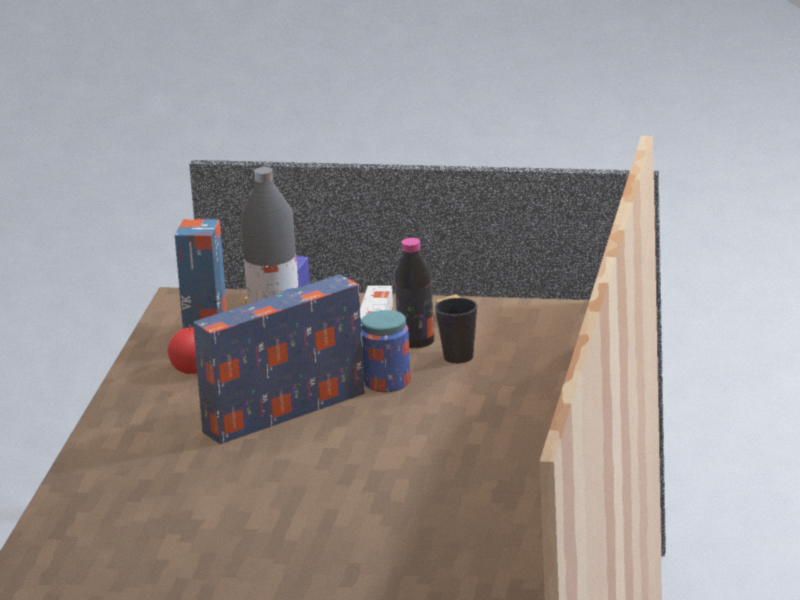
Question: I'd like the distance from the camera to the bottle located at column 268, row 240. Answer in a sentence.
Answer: The distance from the camera to the bottle located at column 268, row 240 comes out to 533 cm.

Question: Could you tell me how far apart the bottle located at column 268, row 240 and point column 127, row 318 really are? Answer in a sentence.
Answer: The direct distance between the bottle located at column 268, row 240 and point column 127, row 318 works out to 189 cm.

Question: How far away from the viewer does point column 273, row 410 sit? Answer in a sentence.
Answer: Along the camera's viewing axis, point column 273, row 410 is 514 cm out.

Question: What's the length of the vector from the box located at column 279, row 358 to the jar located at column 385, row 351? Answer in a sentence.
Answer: The jar located at column 385, row 351 lies at a distance from the box located at column 279, row 358 of about 19 cm.

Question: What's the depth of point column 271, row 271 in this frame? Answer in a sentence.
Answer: Point column 271, row 271 sits 535 cm from the camera.

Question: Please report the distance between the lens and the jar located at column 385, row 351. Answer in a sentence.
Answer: The distance from the camera to the jar located at column 385, row 351 is 520 cm.

